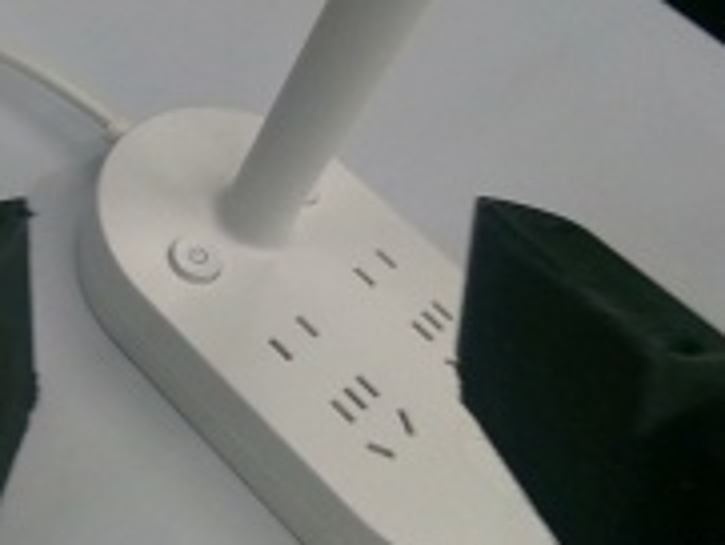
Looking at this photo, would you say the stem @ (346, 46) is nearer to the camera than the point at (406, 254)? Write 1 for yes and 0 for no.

1

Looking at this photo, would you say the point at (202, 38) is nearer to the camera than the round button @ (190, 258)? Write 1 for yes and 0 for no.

0

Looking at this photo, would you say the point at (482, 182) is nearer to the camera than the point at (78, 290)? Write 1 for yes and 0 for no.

0

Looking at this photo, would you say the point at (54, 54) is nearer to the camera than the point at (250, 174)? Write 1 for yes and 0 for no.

0

